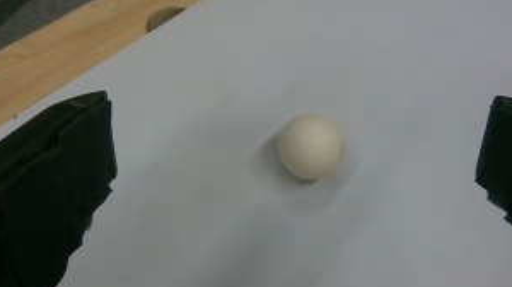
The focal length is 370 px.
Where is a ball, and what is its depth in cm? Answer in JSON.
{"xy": [309, 146], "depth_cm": 21.4}
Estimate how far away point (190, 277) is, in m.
0.201
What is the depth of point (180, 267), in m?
0.204
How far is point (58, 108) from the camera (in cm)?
8.0
